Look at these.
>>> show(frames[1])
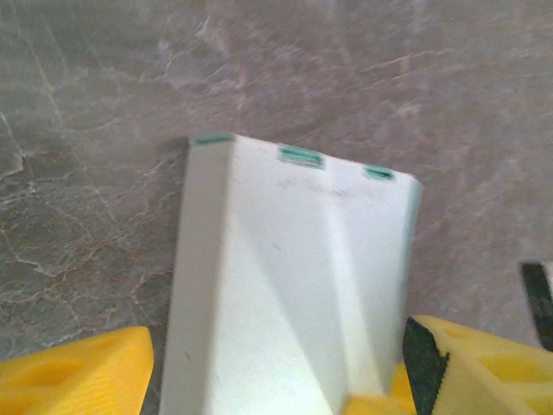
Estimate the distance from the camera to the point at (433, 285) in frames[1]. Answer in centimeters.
26.6 cm
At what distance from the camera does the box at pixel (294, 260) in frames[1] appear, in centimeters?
12.7 cm
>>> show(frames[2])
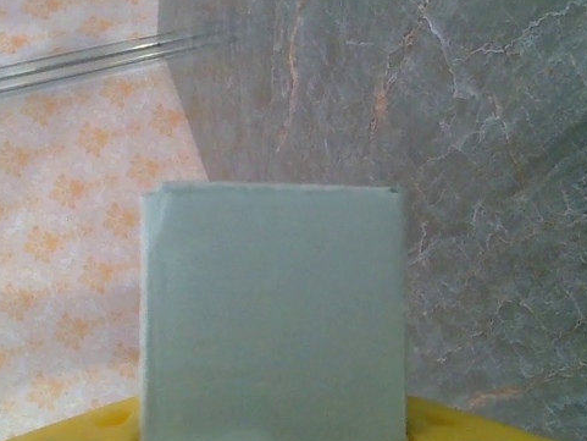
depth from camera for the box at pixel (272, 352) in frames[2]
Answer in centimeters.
7.1 cm
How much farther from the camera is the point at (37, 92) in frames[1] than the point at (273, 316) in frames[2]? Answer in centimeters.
3.8 cm
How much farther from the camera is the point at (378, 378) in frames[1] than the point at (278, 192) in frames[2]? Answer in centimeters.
9.5 cm
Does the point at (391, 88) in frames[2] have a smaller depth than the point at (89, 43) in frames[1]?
no
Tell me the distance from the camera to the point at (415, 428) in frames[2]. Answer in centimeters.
7.6 cm
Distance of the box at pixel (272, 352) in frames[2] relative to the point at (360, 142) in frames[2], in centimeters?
25.0 cm
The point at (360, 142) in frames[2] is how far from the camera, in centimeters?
30.7 cm
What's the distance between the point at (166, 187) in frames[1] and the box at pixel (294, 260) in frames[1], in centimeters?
5.9 cm
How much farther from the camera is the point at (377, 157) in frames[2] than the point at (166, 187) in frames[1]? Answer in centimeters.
15.7 cm
